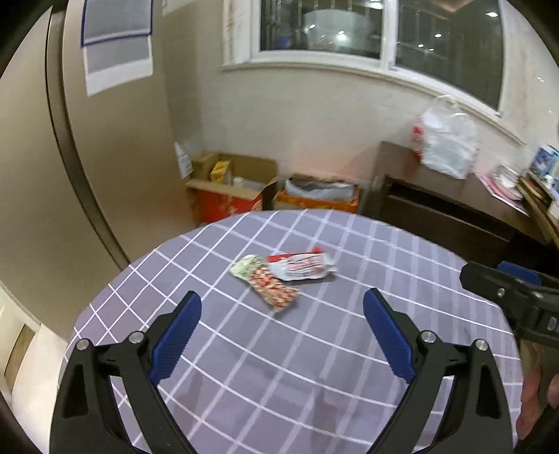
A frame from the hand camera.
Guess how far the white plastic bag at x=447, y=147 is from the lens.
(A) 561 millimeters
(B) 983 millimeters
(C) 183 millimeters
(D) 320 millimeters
(A) 561 millimeters
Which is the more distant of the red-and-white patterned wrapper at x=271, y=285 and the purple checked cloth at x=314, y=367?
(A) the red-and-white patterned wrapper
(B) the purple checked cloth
(A) the red-and-white patterned wrapper
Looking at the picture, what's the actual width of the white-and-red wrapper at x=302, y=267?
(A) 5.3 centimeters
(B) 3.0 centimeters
(B) 3.0 centimeters
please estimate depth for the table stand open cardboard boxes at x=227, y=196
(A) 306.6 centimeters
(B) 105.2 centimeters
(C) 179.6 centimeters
(B) 105.2 centimeters
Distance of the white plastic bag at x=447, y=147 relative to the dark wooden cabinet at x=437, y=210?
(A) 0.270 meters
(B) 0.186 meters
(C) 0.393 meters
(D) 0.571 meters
(A) 0.270 meters
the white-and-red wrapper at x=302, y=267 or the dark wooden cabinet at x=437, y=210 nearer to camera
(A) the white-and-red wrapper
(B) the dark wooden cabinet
(A) the white-and-red wrapper
